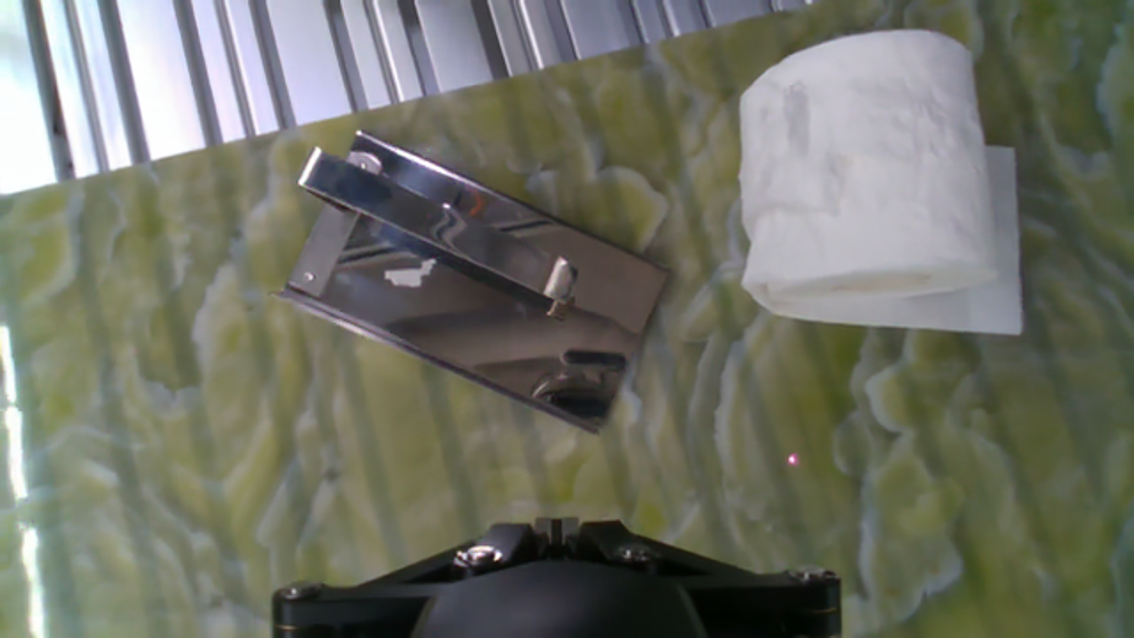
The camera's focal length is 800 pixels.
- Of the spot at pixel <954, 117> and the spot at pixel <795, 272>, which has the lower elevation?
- the spot at pixel <795, 272>
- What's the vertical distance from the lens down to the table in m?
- 0.420 m
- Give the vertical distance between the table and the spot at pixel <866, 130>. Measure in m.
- 0.098 m
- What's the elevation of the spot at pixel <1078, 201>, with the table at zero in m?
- 0.000 m
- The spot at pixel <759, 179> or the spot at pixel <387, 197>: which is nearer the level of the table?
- the spot at pixel <759, 179>
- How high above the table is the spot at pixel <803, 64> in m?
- 0.085 m
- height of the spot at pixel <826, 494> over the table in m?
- 0.000 m
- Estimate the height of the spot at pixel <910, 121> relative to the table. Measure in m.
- 0.100 m
